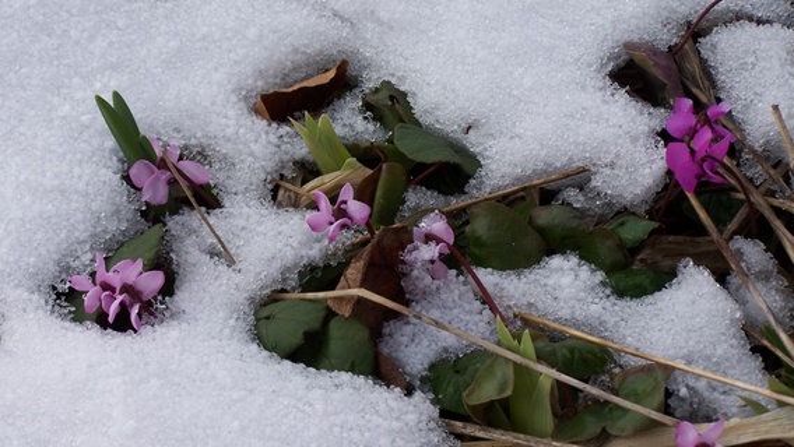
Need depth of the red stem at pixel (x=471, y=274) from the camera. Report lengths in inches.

16.7 in

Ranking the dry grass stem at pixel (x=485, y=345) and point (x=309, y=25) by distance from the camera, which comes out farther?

point (x=309, y=25)

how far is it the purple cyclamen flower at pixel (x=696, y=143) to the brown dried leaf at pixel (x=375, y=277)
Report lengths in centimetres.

10.7 cm

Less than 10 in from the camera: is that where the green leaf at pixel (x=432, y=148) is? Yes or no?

no

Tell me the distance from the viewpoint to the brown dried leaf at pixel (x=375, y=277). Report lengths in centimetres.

42.6 cm

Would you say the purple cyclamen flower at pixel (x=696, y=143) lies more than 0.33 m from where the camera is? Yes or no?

yes

